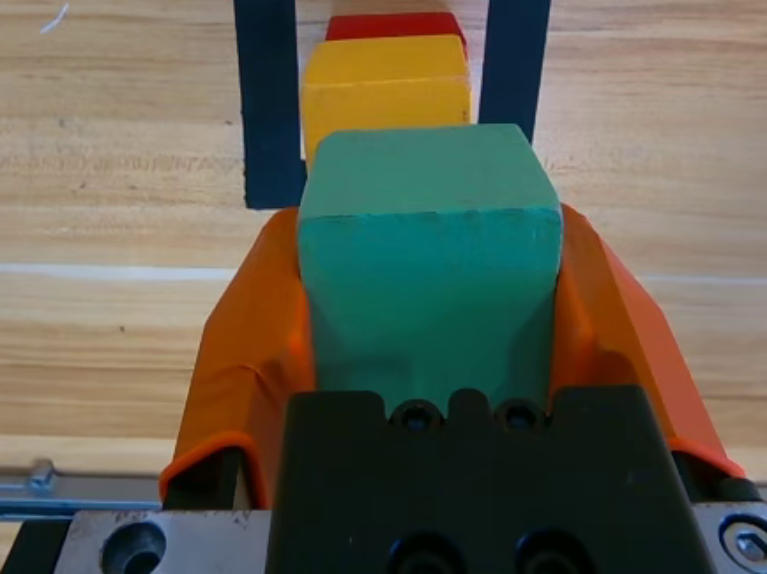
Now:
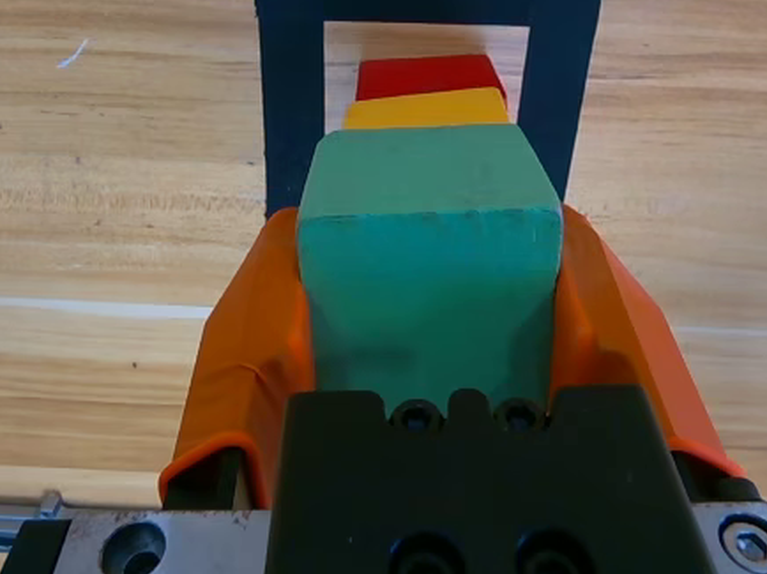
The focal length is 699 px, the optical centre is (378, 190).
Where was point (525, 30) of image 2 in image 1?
out of view
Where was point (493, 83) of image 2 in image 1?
[457, 38]
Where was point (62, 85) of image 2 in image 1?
[45, 49]
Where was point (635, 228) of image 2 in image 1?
[600, 179]
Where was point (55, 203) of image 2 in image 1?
[41, 167]
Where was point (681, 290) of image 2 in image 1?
[647, 240]
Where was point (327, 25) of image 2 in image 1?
out of view
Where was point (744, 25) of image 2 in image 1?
out of view
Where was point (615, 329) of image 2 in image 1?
on the gripper
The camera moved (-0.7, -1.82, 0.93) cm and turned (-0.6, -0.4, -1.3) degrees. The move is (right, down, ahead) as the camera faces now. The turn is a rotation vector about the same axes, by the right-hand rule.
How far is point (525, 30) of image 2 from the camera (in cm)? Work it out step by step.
In image 1: out of view, so can't triangulate
Depth by eye ≈ 21.0 cm
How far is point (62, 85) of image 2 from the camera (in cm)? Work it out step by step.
In image 1: (45, 49)
Lens distortion: small
With the camera's turn undone = (45, 49) rotated by (0.6, 0.4, 1.3) degrees = (54, 34)
Shift in y = 34 - 85 = -51 px
Pixels from centre = 34 - 190 = -156 px
Depth = (focal length × move down - pixels from centre × move ahead) / shift = (699 × (-1.82) - (-156) × 0.93) / (-51) = (-1272.18 - (-145.08)) / (-51) = -1127.1 / (-51) = 22.1 cm
